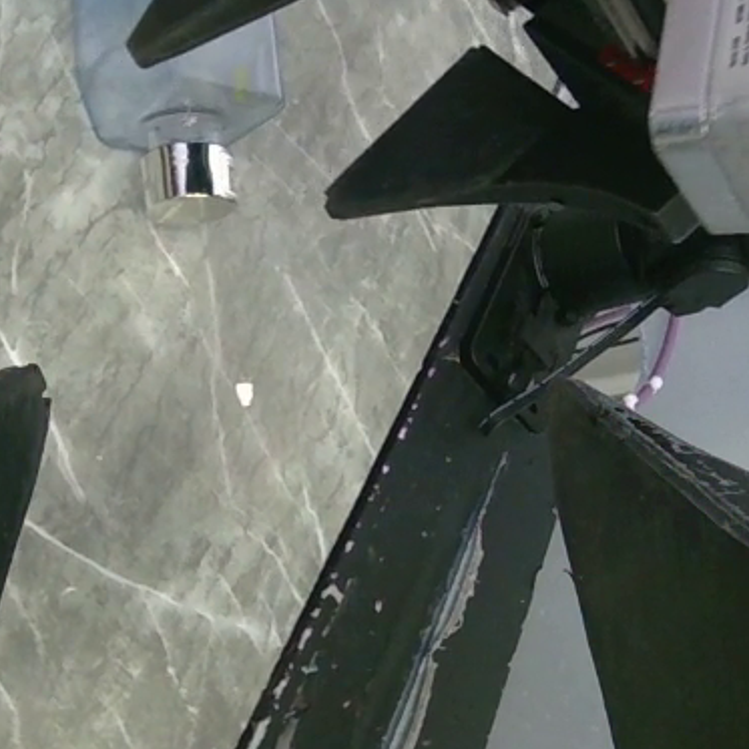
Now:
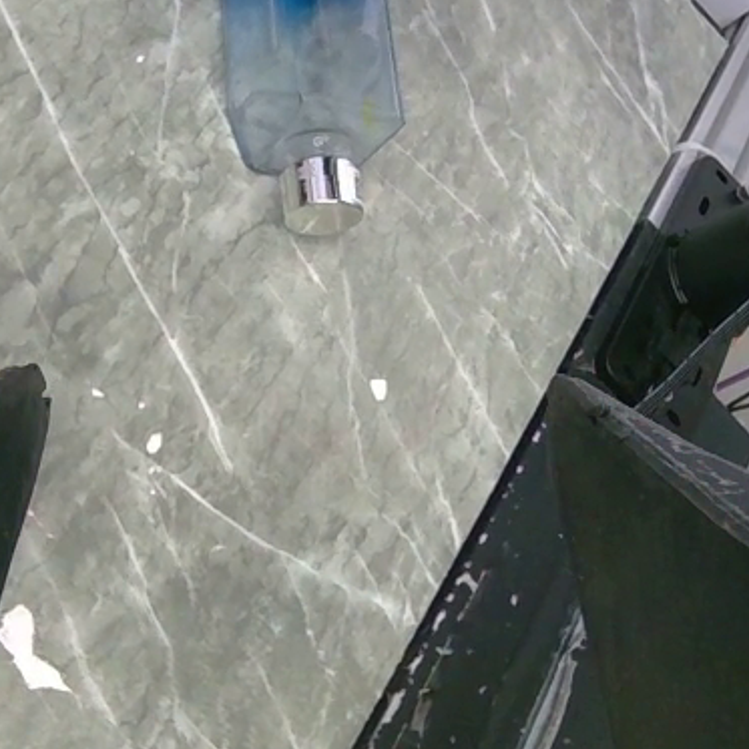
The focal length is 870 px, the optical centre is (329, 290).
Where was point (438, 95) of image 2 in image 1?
[310, 57]
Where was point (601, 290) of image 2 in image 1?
[467, 272]
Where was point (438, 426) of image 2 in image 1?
[306, 430]
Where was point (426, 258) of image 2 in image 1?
[295, 244]
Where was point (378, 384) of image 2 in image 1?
[244, 388]
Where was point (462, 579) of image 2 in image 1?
[328, 591]
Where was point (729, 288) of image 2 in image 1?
[590, 273]
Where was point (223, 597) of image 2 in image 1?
[76, 645]
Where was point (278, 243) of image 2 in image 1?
[134, 232]
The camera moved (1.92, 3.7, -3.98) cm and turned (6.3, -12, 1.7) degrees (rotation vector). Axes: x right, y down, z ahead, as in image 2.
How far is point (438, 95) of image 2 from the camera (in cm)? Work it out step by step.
Same point in image 1: (310, 57)
Lens distortion: small
Corrected for the turn = (310, 57) rotated by (-6.3, 12, -1.7) degrees = (487, 152)
Parallax in y = 152 - 95 = 57 px
Pixels from centre = 152 - 290 = -138 px
Depth = (focal length · move down - pixels from centre · move ahead) / parallax = (870 · 3.7 - (-138) · (-3.98)) / 57 = (3219 - 549.24) / 57 = 2669.76 / 57 = 46.8 cm
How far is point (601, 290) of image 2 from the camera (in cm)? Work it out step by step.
Same point in image 1: (467, 272)
Lens distortion: small
Corrected for the turn = (467, 272) rotated by (-6.3, 12, -1.7) degrees = (665, 363)
Parallax in y = 363 - 290 = 73 px
Pixels from centre = 363 - 290 = 73 px
Depth = (focal length · move down - pixels from centre · move ahead) / parallax = (870 · 3.7 - 73 · (-3.98)) / 73 = (3219 - (-290.54)) / 73 = 3509.54 / 73 = 48.1 cm
